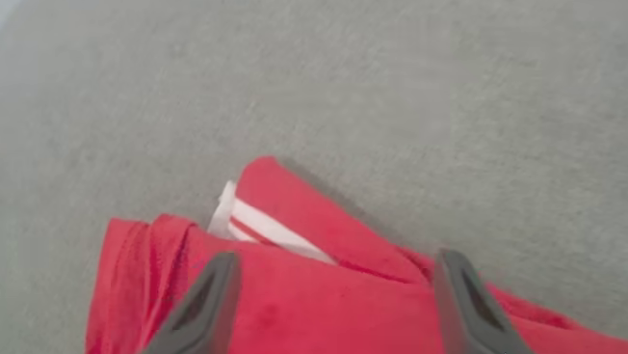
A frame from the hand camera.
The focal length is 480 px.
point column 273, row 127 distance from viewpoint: 30.3 centimeters
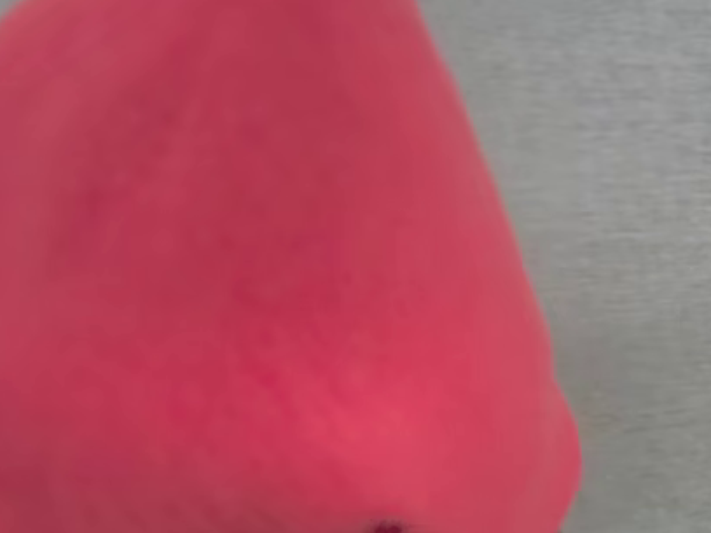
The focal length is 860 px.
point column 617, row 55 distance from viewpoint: 23.8 centimeters
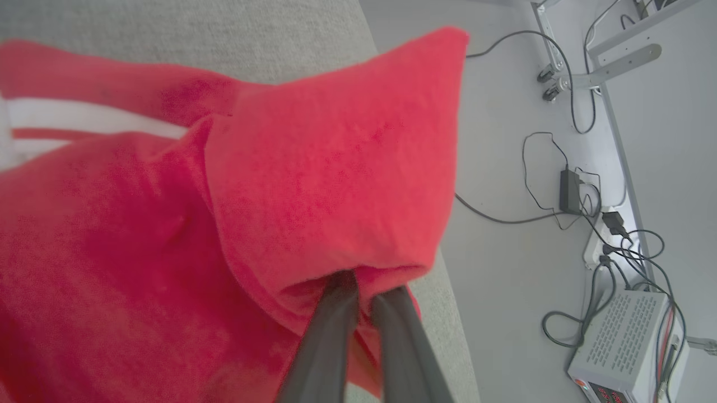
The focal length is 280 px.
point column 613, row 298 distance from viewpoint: 45.0 centimeters
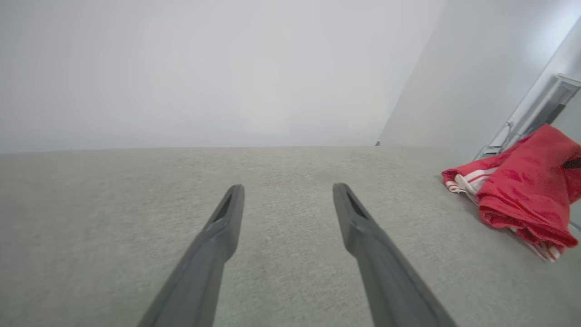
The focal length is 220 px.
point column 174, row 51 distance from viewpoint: 34.3 centimeters
